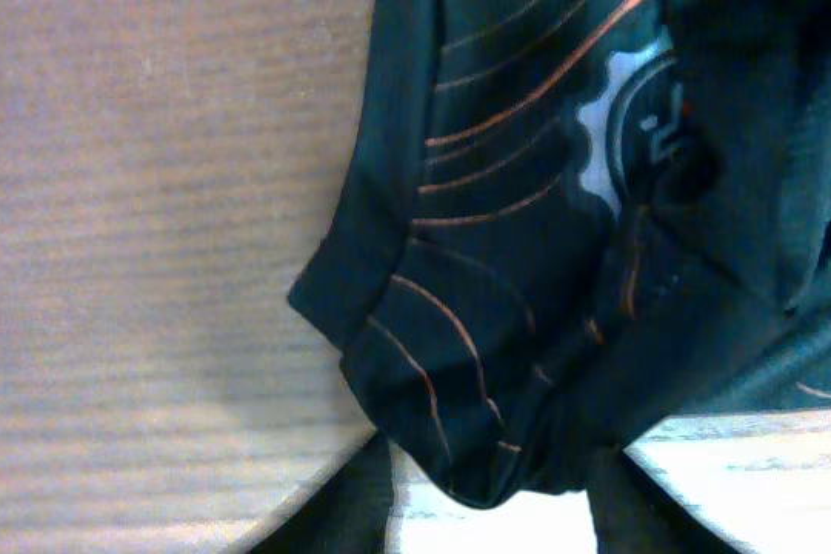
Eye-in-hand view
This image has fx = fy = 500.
- what correction lines the end effector up with the black fabric at (550, 305)? horizontal and vertical
In cm, please. Round it.
- Right: 1 centimeter / up: 2 centimeters
